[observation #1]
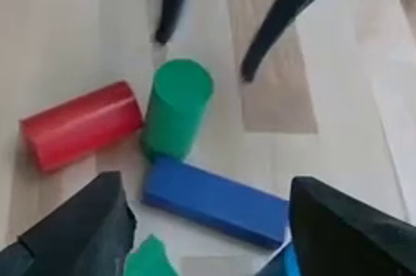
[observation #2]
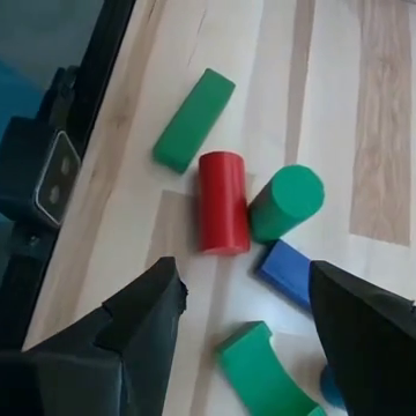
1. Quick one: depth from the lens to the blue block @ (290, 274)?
The photo places the blue block @ (290, 274) at a depth of 22.7 cm.
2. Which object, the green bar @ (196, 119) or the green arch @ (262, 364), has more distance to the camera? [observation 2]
Of the green bar @ (196, 119) and the green arch @ (262, 364), the one with the larger depth is the green bar.
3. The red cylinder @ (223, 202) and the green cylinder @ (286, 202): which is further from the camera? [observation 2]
Out of the red cylinder @ (223, 202) and the green cylinder @ (286, 202), the one further from the camera is the red cylinder.
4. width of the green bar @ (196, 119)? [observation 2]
In reality, the green bar @ (196, 119) is 2.6 cm wide.
